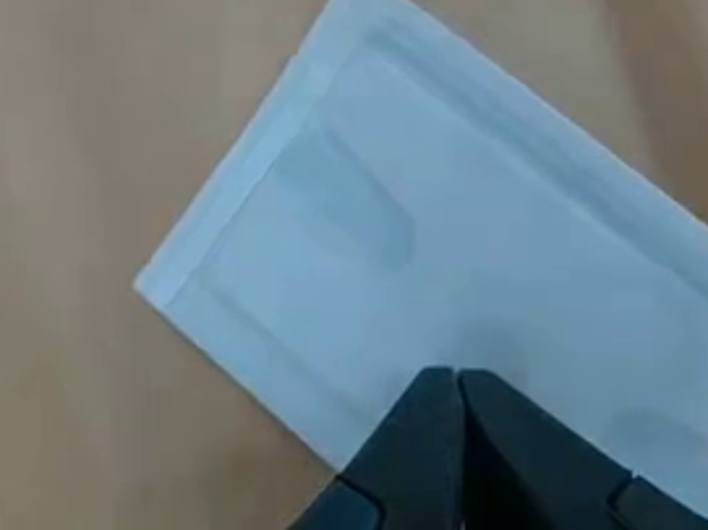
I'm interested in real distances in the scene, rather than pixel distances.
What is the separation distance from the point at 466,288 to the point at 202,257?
33mm

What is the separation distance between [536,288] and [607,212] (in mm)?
12

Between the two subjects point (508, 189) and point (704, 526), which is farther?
point (508, 189)

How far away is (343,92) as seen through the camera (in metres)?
0.102

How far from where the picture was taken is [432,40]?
3.88 inches

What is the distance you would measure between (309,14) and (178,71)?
0.058ft

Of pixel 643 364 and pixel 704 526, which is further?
pixel 643 364

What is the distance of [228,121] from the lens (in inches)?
4.12

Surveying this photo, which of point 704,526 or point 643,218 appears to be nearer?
point 704,526

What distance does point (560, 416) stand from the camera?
0.097 metres

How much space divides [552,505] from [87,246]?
6.8 cm

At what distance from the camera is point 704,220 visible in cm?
9.2

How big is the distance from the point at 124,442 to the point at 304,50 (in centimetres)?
5.4

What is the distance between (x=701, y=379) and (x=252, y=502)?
0.055 m

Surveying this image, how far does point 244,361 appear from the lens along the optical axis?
0.349 feet

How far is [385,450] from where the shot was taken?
0.080 meters

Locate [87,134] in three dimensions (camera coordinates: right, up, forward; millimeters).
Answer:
(-33, 16, 109)

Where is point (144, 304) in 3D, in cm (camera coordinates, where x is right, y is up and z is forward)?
(-2.6, -0.5, 10.8)

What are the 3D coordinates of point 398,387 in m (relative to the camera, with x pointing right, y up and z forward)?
(0.005, -0.015, 0.102)

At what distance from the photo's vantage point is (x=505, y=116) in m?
0.097

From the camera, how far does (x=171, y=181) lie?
10.7 cm
